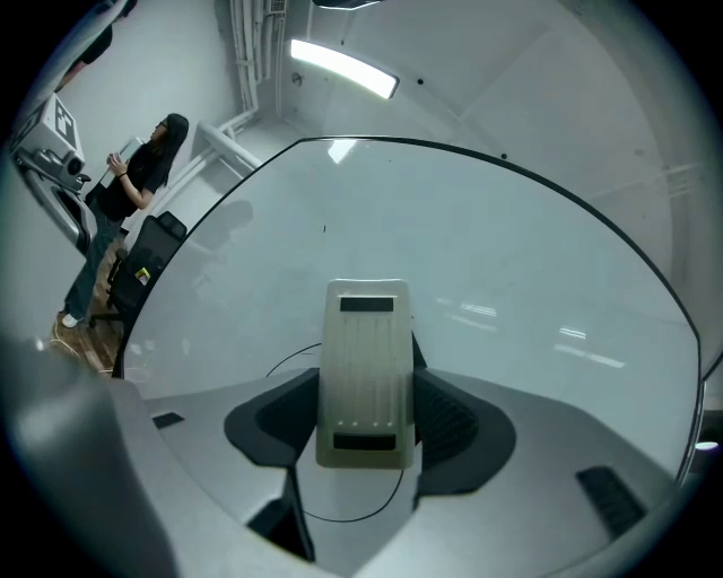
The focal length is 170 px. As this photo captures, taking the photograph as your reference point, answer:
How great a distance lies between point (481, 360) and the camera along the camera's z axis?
0.341ft

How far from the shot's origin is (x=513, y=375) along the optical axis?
0.304 ft

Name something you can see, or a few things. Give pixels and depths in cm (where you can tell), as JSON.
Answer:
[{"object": "board", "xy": [487, 260], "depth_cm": 13.7}, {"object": "person", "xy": [124, 215]}, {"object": "eraser", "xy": [364, 373], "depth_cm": 8.8}]

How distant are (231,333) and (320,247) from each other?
139mm

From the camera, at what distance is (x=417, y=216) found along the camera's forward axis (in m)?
0.176

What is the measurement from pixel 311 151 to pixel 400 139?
8.48 inches

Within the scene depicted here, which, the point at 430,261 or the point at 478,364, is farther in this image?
the point at 430,261

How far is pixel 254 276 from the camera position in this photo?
0.187 m

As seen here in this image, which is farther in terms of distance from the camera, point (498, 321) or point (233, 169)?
point (233, 169)

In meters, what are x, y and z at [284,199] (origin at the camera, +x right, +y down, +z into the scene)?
(-0.135, -0.149, 0.254)

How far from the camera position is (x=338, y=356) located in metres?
0.092

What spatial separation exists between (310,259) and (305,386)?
13.4 cm

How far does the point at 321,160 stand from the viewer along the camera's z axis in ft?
0.984

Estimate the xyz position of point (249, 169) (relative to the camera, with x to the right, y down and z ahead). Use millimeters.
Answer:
(-1343, -1374, 1534)

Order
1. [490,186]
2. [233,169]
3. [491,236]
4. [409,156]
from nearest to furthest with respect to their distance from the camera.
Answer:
[491,236], [490,186], [409,156], [233,169]

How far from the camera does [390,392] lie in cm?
8.3

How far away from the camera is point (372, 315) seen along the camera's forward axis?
0.321 ft

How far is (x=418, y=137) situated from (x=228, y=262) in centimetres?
204.6
